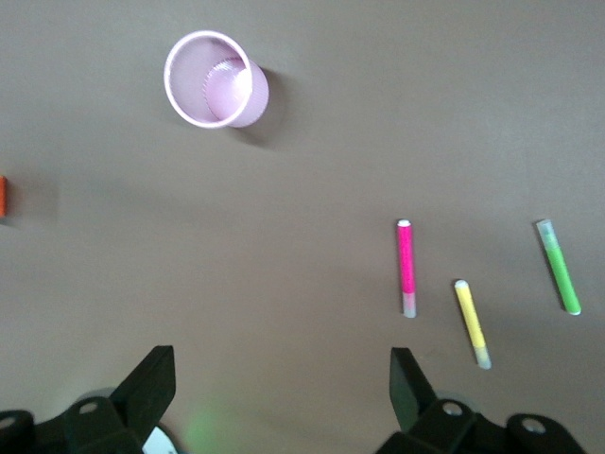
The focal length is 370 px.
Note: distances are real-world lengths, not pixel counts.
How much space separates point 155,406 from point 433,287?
41.7cm

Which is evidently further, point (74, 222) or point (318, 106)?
point (74, 222)

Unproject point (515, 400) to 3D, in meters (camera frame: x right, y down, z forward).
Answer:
(0.296, 0.238, 0.510)

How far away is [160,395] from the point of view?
0.137 m

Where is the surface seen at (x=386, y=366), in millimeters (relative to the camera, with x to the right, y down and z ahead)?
(115, 193, 519)

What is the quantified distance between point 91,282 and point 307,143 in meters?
0.380

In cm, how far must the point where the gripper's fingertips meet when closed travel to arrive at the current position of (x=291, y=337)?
37.2

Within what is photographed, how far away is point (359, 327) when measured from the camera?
0.510 metres

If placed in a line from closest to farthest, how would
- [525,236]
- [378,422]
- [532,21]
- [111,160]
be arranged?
1. [532,21]
2. [525,236]
3. [111,160]
4. [378,422]

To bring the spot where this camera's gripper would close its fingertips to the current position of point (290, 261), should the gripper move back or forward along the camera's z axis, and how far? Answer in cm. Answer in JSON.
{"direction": "forward", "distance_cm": 33.3}

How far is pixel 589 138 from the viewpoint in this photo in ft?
1.373

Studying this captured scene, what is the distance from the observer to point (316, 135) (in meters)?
0.452

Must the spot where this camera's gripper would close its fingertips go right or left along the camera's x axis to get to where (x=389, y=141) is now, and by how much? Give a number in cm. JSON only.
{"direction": "right", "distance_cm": 11.3}

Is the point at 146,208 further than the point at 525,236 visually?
Yes

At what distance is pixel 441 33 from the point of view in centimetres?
40.9

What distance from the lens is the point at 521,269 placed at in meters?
0.464

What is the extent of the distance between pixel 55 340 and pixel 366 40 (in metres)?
0.628

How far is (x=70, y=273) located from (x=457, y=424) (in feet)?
1.937

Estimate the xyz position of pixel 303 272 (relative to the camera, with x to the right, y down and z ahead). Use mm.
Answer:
(-2, 57, 499)

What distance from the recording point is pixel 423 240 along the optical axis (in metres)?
0.470

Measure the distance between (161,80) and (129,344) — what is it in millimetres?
388

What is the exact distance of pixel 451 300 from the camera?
0.485 m

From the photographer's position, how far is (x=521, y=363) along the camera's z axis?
49.5cm

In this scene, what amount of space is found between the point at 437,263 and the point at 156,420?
0.412 meters

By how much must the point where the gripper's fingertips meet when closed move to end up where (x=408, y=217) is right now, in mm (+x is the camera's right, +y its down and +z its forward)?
(142, -80, 300)

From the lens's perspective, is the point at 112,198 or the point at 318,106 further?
the point at 112,198

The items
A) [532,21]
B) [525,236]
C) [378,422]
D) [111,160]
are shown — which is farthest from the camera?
[378,422]
